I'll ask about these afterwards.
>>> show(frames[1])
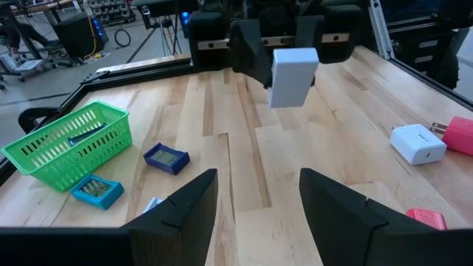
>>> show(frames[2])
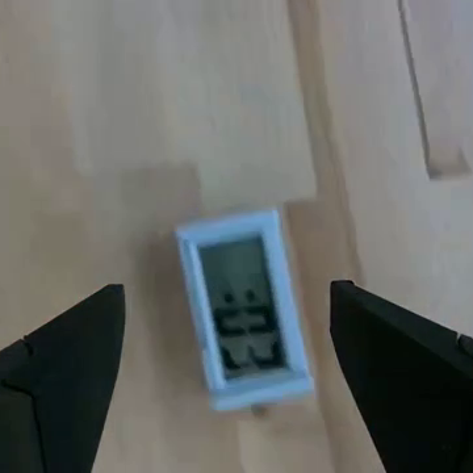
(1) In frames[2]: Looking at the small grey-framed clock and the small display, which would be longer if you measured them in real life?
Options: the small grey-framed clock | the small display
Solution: the small grey-framed clock
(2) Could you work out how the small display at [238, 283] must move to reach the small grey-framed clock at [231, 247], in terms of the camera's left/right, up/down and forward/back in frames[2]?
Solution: 0.2 cm left; 1.3 cm up; 0.1 cm forward.
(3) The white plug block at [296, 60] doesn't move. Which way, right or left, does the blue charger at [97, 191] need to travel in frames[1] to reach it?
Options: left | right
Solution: right
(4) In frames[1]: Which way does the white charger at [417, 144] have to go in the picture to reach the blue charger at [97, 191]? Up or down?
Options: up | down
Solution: down
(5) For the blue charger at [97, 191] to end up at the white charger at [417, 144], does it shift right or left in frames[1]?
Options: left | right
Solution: right
